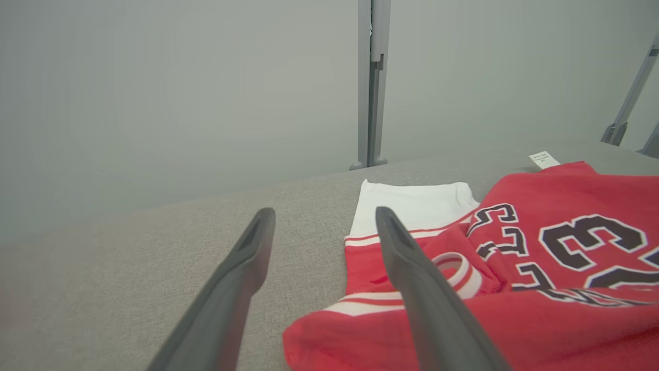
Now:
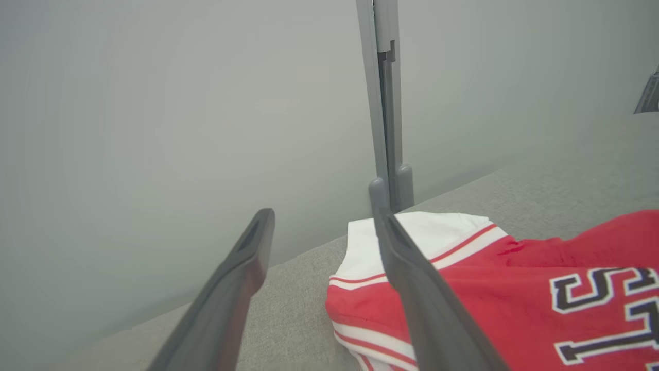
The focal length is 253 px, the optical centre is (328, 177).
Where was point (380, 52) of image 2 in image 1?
[372, 62]
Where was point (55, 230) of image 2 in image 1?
[110, 142]
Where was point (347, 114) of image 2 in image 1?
[340, 103]
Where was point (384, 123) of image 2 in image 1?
[369, 118]
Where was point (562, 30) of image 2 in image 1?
[521, 71]
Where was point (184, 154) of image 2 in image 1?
[217, 106]
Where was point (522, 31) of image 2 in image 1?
[486, 66]
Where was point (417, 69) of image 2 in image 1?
[399, 80]
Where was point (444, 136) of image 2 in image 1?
[416, 139]
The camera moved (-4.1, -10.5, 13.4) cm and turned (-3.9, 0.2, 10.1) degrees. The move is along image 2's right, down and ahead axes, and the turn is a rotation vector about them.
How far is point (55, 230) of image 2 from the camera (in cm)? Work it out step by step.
Match in image 1: (110, 142)
Lens distortion: too large to triangulate
Depth by eye ~ 35.6 cm
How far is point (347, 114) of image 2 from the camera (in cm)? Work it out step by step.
Match in image 1: (340, 103)
Lens distortion: small
Corrected for the turn = (340, 103) rotated by (3.9, -0.2, -10.1) degrees = (324, 83)
Shift in y = 83 - 114 = -31 px
Pixels from centre = 83 - 177 = -94 px
Depth = (focal length * move down - pixels from centre * move ahead) / shift = (253 * (-10.5) - (-94) * 13.4) / (-31) = (-2656.5 - (-1259.6)) / (-31) = -1396.9 / (-31) = 45.1 cm
